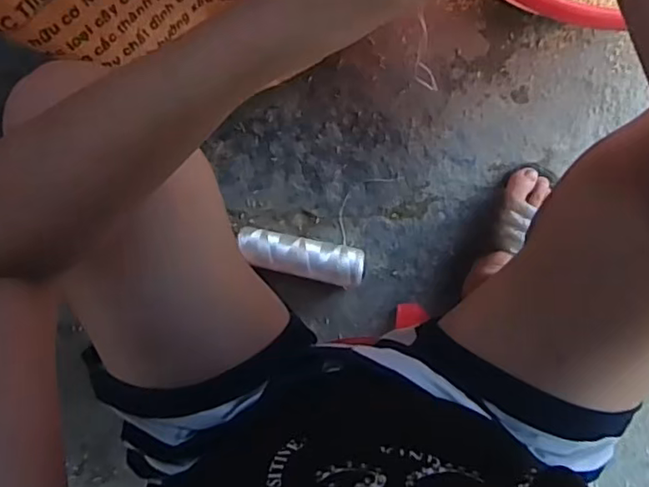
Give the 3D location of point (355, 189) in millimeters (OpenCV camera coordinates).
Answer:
(39, -67, 731)

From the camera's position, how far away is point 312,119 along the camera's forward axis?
726 millimetres

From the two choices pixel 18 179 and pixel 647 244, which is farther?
pixel 647 244

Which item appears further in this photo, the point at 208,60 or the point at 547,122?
the point at 547,122

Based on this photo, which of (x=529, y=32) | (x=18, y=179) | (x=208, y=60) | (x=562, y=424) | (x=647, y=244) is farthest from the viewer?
(x=529, y=32)

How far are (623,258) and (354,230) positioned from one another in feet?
1.347

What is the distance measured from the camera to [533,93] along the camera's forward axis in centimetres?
71.3

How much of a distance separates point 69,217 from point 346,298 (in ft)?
1.614

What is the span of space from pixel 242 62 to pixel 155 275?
174mm

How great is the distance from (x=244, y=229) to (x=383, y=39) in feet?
0.941

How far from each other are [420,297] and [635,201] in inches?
16.45

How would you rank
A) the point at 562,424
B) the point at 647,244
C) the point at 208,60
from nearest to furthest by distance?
the point at 208,60 → the point at 647,244 → the point at 562,424

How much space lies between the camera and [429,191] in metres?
0.725

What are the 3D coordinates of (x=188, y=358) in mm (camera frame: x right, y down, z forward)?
(-92, 78, 397)

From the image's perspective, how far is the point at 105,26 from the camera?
45.6 cm

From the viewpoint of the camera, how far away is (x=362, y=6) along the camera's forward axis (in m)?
0.214

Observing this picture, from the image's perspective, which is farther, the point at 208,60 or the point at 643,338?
the point at 643,338

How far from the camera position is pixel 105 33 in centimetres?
46.0

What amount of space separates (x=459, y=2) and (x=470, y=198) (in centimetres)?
23.7

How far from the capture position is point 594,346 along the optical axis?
15.21 inches

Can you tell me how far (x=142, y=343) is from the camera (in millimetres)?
385

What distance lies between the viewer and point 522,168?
70.2 centimetres

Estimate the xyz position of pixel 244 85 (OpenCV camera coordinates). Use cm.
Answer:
(-3.3, -6.5, 23.9)
